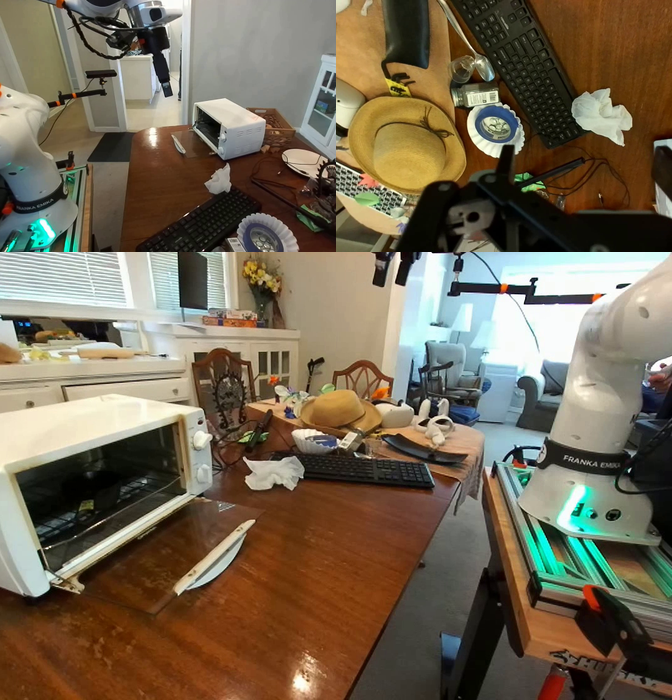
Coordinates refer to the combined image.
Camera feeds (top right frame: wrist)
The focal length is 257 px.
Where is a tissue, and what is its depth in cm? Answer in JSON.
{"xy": [601, 113], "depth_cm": 61.3}
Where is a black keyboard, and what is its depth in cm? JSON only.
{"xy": [526, 71], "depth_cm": 58.4}
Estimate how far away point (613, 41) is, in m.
0.544
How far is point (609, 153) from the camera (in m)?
0.711
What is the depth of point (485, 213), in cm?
11.5
